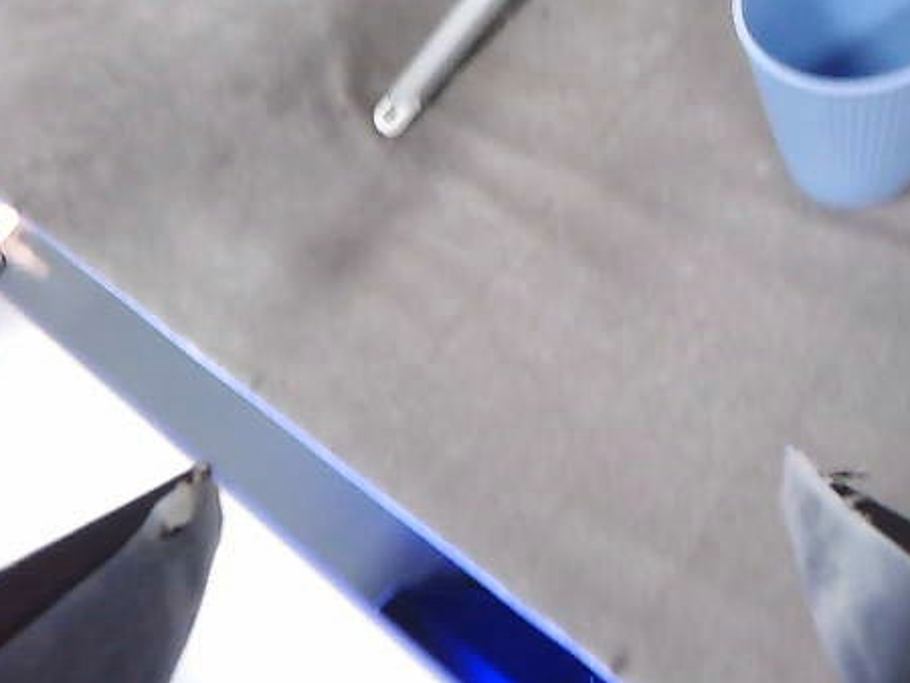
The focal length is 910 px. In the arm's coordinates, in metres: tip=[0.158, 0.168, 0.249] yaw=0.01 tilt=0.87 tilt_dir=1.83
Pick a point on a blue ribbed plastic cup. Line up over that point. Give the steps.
Blue ribbed plastic cup: at (864, 1)
Going straight down, the gripper lands at: (680, 665)
Gap right in the image ≈ 0.096 m
Gap up in the image ≈ 0.232 m
Image right, in the arm's axes = (cos(yaw), sin(yaw)) = (cos(0.01), sin(0.01)) = (1.000, 0.010)
Image up, in the arm's axes = (-sin(yaw), cos(yaw)) = (-0.010, 1.000)
Move = gap right × image right + gap up × image up = 0.096 × (1.000, 0.010) + 0.232 × (-0.010, 1.000) = (0.094, 0.233) m
Goal = tip + move = (0.158, 0.168) + (0.094, 0.233) = (0.252, 0.401) m
Distance to move = √(0.094² + 0.233²) = 0.251 m
Lined up already (within 0.02 m)? 0.251 ≥ 0.02, so no
